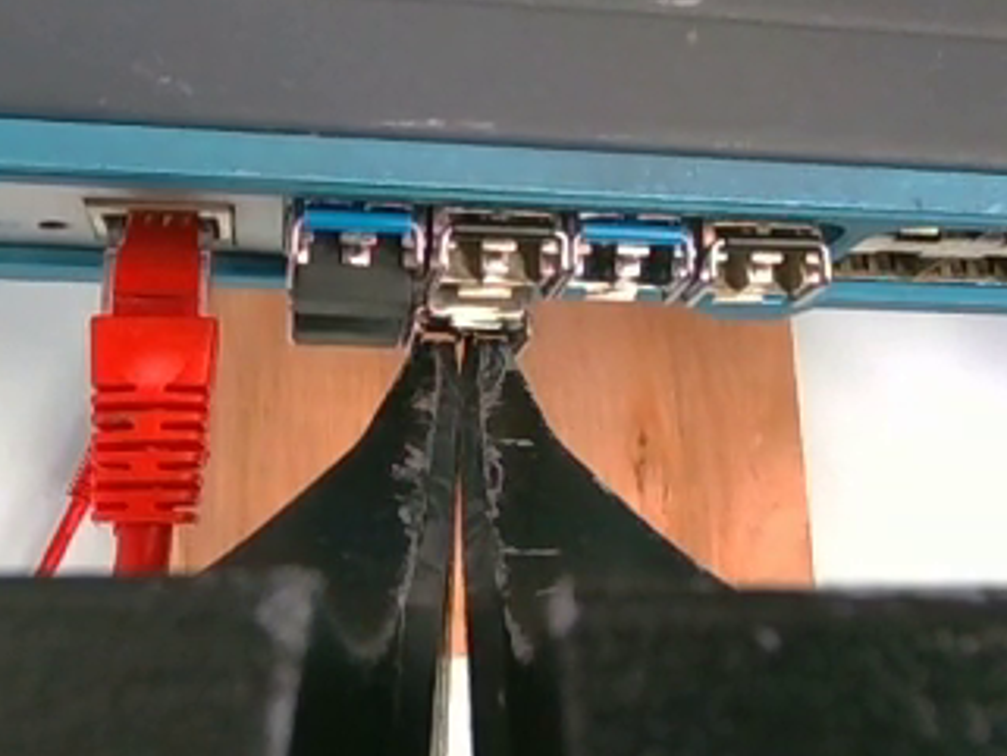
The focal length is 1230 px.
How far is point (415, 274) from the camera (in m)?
0.129
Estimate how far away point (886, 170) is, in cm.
12.9
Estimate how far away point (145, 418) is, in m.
0.129
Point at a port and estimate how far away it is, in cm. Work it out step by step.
Location: (625, 258)
Opposite edges: (573, 257), (696, 262)
Size in pixels = sqrt((696 - 573)**2 + (262 - 257)**2) = 123 px
True size ~ 1.3 cm
Distance = focal length * true size / size in pixels = 1230 * 1.3 / 123 = 13.0 cm
